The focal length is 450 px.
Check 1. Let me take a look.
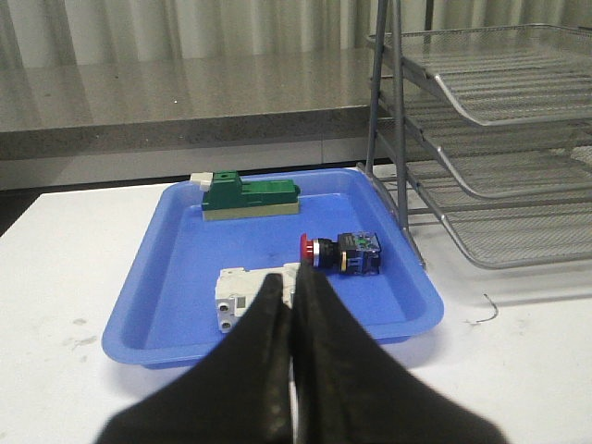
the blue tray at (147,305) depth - 393 mm.
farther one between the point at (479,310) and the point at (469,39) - The point at (469,39).
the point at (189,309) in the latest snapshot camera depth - 404 mm.
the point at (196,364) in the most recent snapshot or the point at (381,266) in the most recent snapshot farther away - The point at (381,266) in the most recent snapshot.
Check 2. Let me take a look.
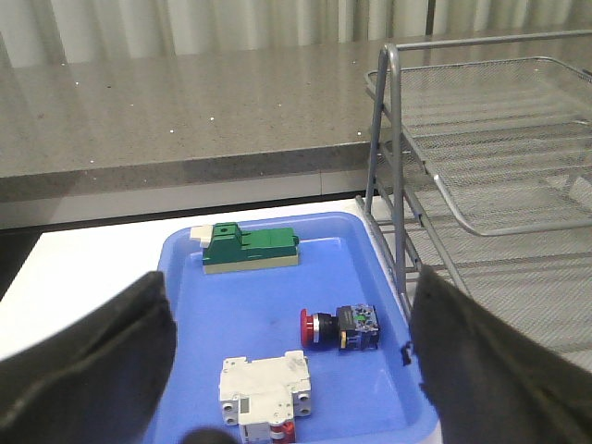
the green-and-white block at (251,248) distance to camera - 551 mm.
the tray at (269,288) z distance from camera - 536 mm.
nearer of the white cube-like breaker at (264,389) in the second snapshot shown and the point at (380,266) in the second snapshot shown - The white cube-like breaker at (264,389) in the second snapshot shown.
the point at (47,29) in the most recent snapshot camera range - 1085 mm.
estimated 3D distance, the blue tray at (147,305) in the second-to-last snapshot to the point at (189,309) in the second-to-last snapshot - 35 mm.
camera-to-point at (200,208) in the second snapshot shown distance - 686 mm.
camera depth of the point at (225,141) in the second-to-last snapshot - 665 mm.
